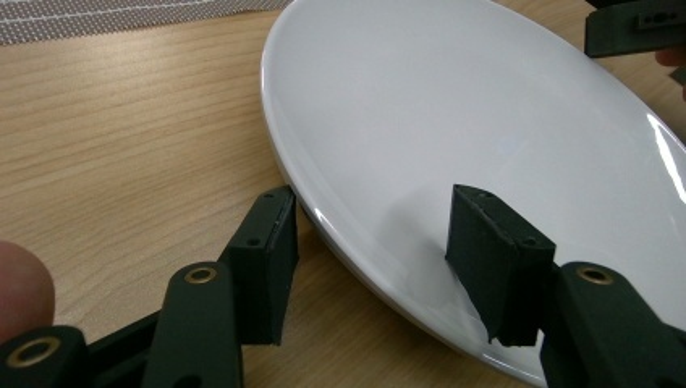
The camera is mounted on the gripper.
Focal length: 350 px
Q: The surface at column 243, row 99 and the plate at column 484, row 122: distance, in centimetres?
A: About 11.6 centimetres.
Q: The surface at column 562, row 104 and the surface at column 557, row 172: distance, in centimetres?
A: About 5.1 centimetres.
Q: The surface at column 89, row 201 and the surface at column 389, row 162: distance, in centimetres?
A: About 9.8 centimetres.
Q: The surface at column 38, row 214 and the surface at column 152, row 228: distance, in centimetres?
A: About 3.1 centimetres.
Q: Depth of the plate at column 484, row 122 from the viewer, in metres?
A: About 0.175 metres.
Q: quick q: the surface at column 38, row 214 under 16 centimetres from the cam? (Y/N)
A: Y.
